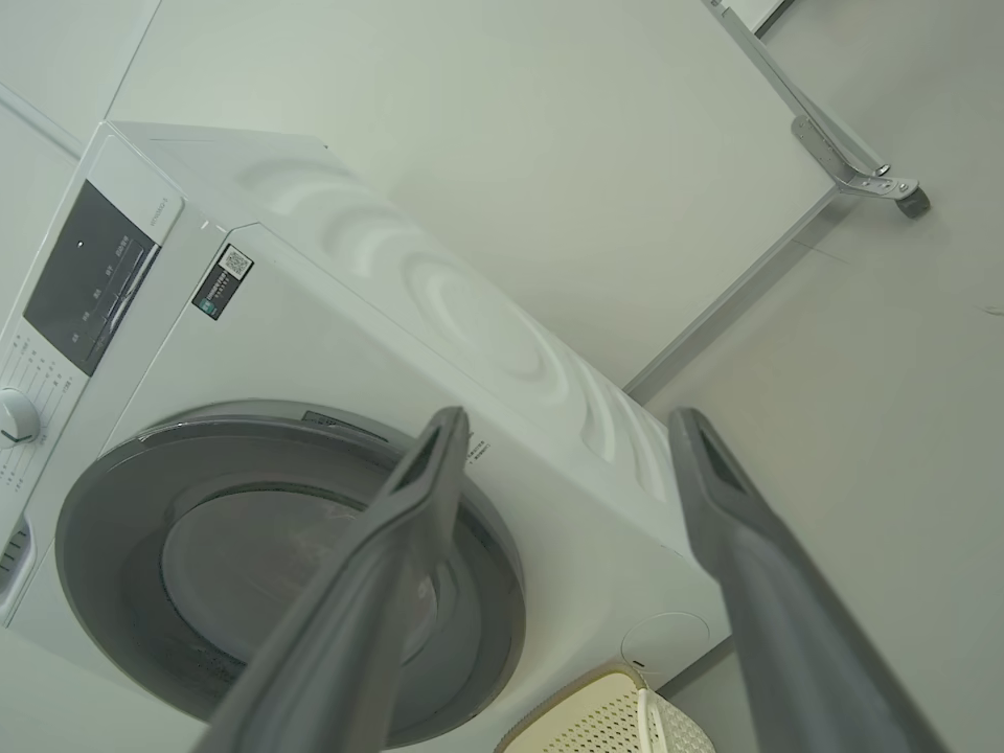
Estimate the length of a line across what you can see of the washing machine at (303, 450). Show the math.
Actual size ≈ 79.1 cm
Opposite edges: (10, 317), (718, 640)
Size in pixels = √((718 − 10)² + (640 − 317)²) = 778 px
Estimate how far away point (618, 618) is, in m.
0.604
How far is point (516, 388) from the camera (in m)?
0.576
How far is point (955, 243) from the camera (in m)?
0.771
